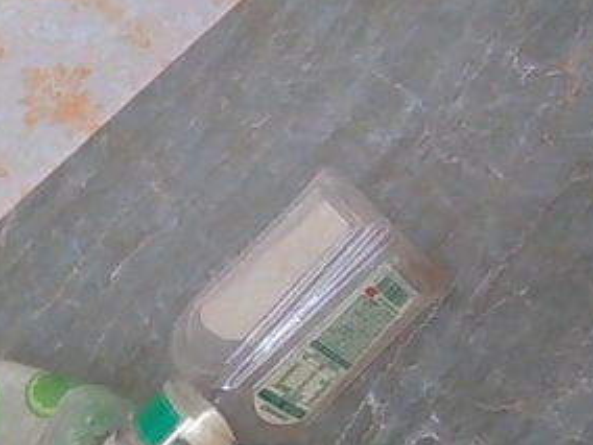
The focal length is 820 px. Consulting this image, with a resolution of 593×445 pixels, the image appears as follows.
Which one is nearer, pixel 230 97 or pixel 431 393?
pixel 431 393

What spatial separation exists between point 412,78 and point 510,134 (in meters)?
0.079

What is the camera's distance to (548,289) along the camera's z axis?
0.309m

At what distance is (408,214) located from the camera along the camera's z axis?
0.375 meters

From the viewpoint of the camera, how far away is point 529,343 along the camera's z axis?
30.1 cm

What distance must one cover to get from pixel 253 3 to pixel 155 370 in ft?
0.885

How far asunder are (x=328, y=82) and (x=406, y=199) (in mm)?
115

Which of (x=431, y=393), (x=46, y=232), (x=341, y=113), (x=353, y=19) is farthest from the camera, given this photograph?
(x=46, y=232)

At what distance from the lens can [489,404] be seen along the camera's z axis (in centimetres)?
29.8

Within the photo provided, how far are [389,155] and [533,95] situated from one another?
0.076 m

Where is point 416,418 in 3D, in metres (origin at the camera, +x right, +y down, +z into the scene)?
(0.047, 0.077, 0.315)

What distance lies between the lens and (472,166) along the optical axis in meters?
0.366

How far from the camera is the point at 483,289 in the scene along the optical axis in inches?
12.87

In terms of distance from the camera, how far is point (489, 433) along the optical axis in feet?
0.958

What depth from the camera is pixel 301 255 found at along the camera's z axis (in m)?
0.319

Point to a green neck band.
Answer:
(163, 418)

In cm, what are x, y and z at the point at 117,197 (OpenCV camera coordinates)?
(-11.4, -1.6, 53.8)
